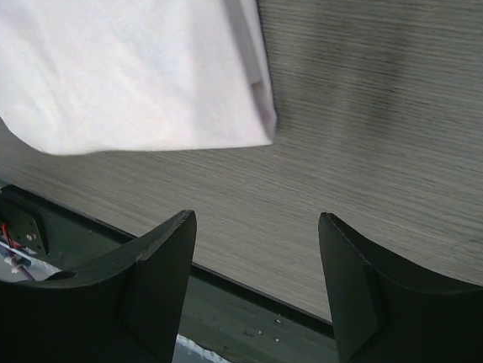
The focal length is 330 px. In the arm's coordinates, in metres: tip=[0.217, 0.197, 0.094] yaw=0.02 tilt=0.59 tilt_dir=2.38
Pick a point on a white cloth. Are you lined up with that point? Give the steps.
White cloth: at (148, 63)
Where the gripper would land: (309, 154)
Gap right in the picture: about -0.097 m
Gap up in the picture: about 0.054 m
Picture right, in the arm's axes = (cos(yaw), sin(yaw)) = (cos(0.02), sin(0.02)) = (1.000, 0.020)
Picture up, in the arm's axes = (-sin(yaw), cos(yaw)) = (-0.020, 1.000)
Move = gap right * picture right + gap up * picture up = -0.097 * (1.000, 0.020) + 0.054 * (-0.020, 1.000) = (-0.098, 0.052) m
Goal = tip + move = (0.217, 0.197) + (-0.098, 0.052) = (0.119, 0.249) m
Distance to move = sqrt((-0.098)^2 + 0.052^2) = 0.111 m
Lined up (within 0.02 m)? 0.111 >= 0.02, so no
